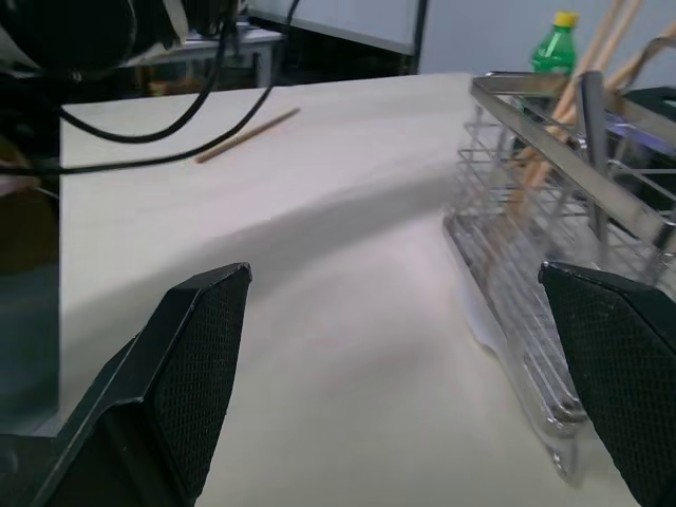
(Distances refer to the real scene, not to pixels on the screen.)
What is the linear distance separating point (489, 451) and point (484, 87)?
0.737 feet

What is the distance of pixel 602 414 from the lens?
77mm

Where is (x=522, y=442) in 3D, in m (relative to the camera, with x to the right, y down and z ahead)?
(0.105, 0.104, 0.226)

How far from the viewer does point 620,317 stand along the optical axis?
0.072 m

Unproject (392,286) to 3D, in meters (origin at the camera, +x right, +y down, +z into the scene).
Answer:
(0.048, 0.027, 0.329)

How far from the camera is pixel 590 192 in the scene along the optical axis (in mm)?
174

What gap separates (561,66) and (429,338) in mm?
492

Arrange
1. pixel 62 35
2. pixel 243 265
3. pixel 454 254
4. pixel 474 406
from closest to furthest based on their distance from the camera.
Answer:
pixel 243 265, pixel 62 35, pixel 474 406, pixel 454 254

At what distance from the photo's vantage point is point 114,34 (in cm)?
19.6

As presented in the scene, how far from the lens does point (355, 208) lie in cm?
42.6

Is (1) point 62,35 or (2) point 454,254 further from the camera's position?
(2) point 454,254

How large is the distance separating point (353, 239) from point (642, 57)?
24.0 centimetres

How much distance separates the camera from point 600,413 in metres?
0.078

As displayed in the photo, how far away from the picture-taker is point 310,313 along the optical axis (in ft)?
0.980

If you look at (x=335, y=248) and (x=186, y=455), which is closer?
(x=186, y=455)

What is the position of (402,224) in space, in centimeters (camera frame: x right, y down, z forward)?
(7.0, -2.8, 40.8)

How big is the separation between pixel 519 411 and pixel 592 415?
7.24 inches

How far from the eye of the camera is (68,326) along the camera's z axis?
280 mm

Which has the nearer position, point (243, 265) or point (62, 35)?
point (243, 265)

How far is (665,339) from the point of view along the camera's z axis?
0.063 m

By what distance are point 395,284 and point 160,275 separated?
7.30 inches

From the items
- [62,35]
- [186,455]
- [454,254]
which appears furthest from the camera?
[454,254]

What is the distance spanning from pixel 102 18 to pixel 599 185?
231mm
